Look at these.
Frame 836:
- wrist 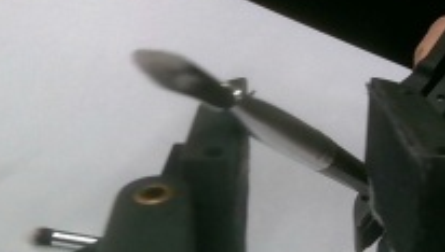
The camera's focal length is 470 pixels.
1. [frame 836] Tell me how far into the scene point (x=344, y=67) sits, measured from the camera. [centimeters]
~46 cm
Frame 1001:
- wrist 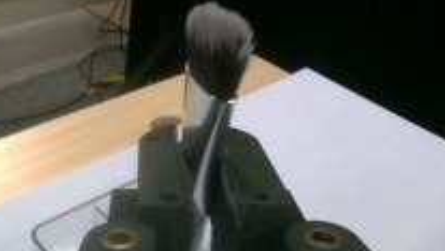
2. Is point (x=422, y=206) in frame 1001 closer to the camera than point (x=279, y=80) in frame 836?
no
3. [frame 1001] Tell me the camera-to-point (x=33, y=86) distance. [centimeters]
~173 cm
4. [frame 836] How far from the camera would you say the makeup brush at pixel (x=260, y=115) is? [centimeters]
~8 cm
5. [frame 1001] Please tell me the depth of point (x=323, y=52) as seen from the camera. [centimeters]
~131 cm
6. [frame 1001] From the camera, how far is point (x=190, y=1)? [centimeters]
~155 cm
